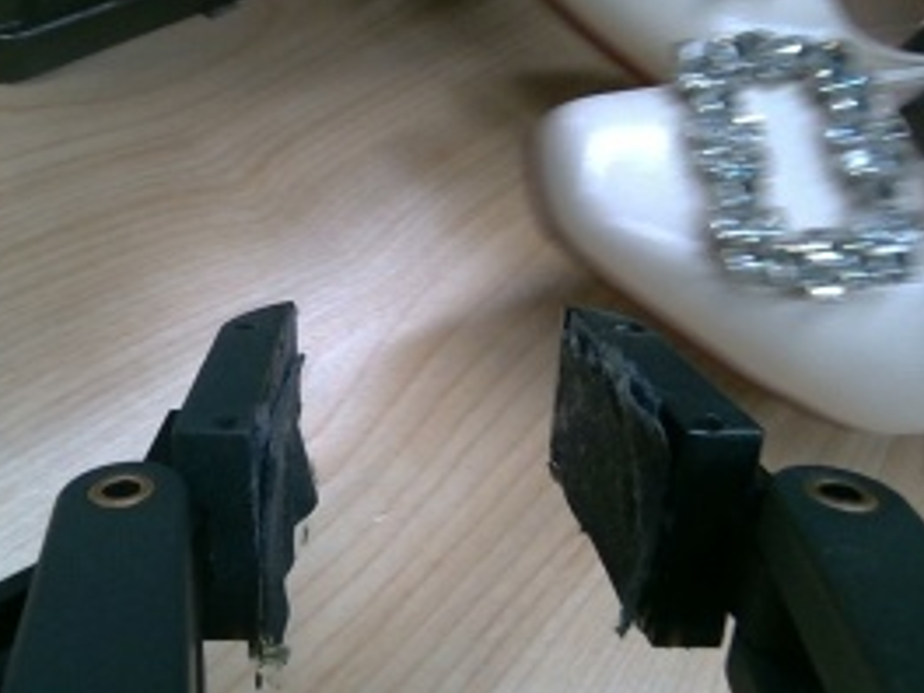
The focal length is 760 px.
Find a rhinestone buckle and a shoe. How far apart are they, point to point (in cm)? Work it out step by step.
Rhinestone buckle: at (813, 260), depth ≈ 14.5 cm
Shoe: at (635, 12), depth ≈ 18.5 cm
Gap in the image plane ≈ 6.9 cm
Depth gap = 18.5 − 14.5 = 4.0 cm
Total distance = √(gap in the image plane² + depth gap²) = √(6.9² + 4.0²) = 8.0 cm
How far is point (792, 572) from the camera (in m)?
0.065
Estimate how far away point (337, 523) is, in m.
0.158
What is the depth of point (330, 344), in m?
0.176
